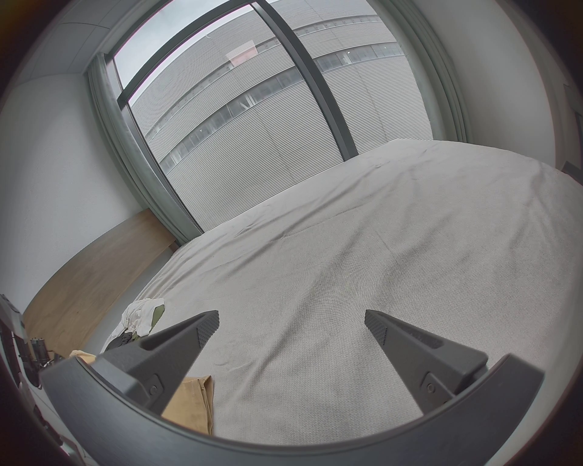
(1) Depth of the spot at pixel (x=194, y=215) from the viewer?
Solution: 123.7 centimetres
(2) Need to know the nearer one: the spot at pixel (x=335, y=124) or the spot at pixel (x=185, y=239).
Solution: the spot at pixel (x=335, y=124)
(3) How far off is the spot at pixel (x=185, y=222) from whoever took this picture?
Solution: 116.9 centimetres
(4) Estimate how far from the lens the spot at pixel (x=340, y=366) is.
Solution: 12.3 centimetres
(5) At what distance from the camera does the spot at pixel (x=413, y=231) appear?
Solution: 21.2 centimetres
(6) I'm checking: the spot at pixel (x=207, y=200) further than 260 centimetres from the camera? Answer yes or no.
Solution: no
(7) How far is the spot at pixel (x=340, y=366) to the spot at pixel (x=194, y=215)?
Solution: 145.9 centimetres
